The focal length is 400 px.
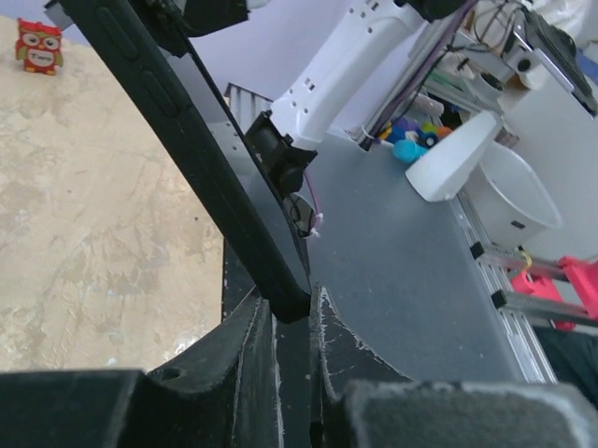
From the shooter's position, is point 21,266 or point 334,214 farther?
point 334,214

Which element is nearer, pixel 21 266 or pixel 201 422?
pixel 201 422

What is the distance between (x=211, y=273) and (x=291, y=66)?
45.4 centimetres

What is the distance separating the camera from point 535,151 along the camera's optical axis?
2.633 metres

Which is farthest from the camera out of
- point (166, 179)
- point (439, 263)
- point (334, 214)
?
point (439, 263)

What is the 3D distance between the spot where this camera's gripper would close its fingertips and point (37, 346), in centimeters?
33.7

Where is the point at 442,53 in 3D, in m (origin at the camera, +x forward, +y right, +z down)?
(0.727, 0.264, -0.313)

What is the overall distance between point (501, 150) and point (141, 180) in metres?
1.114

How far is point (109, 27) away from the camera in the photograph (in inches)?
4.26

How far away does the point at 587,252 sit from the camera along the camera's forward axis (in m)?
2.179

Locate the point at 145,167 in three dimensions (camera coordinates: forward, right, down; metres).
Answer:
(0.564, -0.213, -0.078)

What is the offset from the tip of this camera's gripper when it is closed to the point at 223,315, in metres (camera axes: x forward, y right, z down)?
(0.325, -0.085, 0.082)

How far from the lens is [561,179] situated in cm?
242.7

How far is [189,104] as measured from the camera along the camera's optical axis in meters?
0.117

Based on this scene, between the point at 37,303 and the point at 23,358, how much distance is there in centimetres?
5.5

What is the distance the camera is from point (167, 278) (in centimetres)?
47.4

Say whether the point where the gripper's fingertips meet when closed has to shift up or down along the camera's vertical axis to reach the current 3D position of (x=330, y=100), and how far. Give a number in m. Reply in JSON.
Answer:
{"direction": "up", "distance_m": 0.168}

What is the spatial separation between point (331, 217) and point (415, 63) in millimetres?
342

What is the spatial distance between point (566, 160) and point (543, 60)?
227.8cm

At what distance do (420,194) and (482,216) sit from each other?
0.290 meters

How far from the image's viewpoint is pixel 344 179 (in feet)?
2.487

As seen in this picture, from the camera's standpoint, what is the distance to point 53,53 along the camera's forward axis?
1.871 ft

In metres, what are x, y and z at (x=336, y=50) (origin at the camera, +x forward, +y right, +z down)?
(0.437, 0.042, -0.189)

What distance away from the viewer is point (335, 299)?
0.579m

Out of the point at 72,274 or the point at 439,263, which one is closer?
the point at 72,274

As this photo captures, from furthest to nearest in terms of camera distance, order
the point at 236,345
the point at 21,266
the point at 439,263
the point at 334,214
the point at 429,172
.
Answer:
1. the point at 429,172
2. the point at 439,263
3. the point at 334,214
4. the point at 21,266
5. the point at 236,345

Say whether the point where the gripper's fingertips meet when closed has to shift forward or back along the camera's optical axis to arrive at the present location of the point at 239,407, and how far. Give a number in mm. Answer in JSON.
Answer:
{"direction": "back", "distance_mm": 74}
